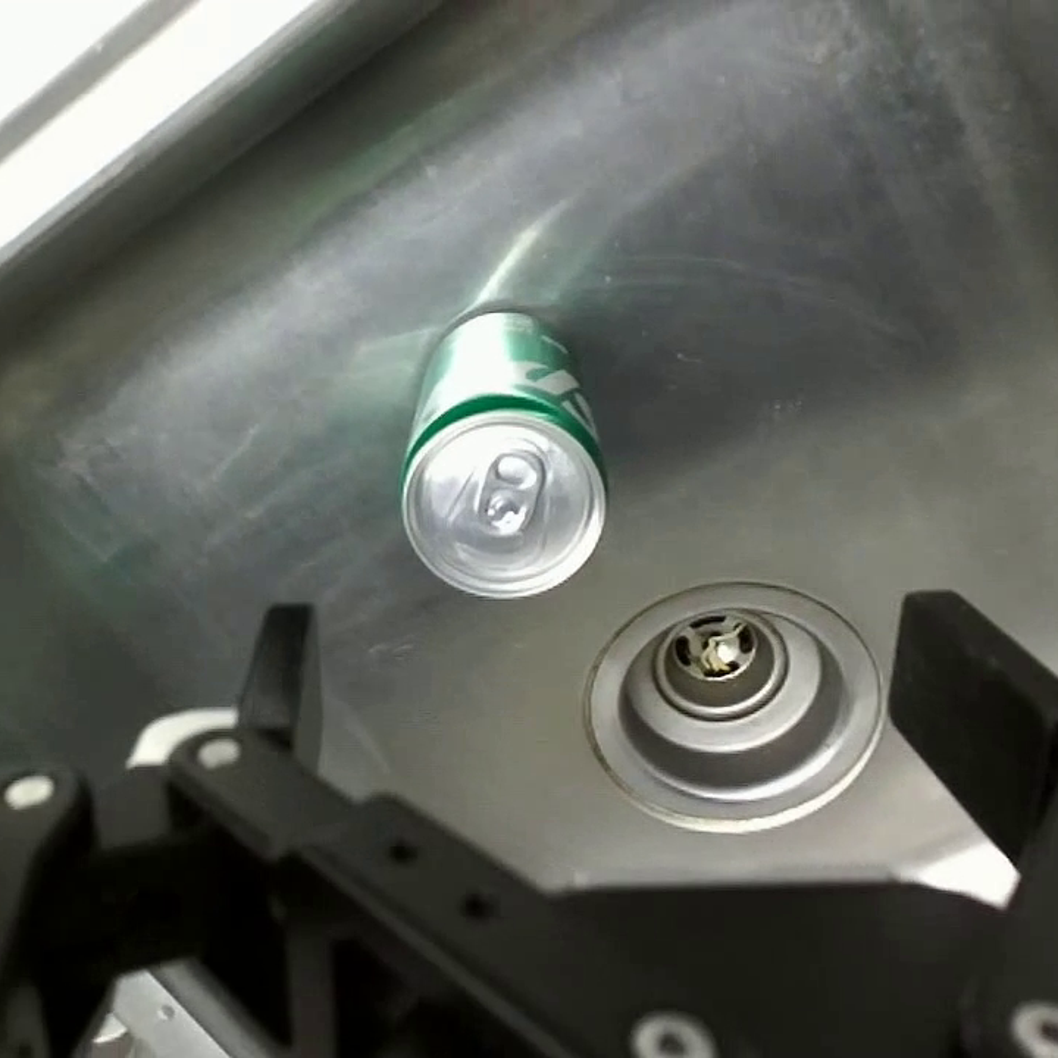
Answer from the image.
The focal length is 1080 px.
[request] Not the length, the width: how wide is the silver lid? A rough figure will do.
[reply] Approximately 5 cm
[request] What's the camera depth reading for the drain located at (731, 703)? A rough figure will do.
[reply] Approximately 42 cm
